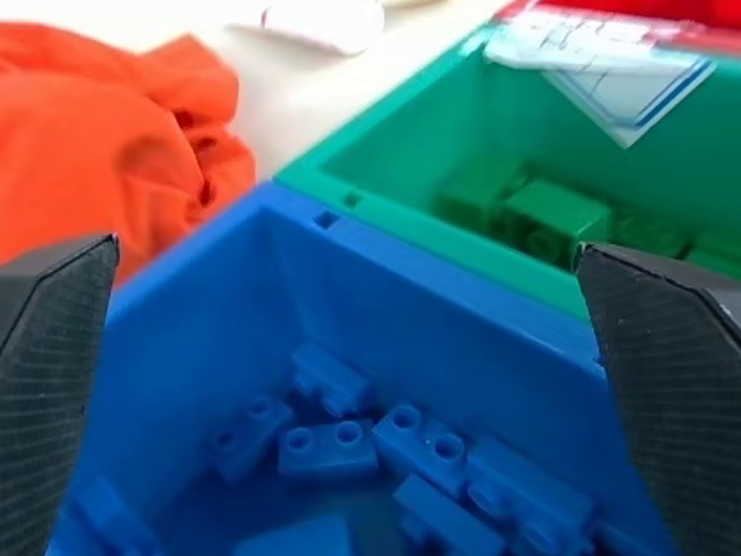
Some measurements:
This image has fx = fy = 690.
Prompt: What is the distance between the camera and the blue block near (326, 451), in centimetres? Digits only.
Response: 20.8

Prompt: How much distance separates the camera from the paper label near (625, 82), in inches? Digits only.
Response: 9.4

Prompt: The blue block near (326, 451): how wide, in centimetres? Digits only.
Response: 1.6

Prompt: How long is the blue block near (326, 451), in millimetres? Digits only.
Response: 30

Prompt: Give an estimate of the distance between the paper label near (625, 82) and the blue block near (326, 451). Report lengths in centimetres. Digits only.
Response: 16.3

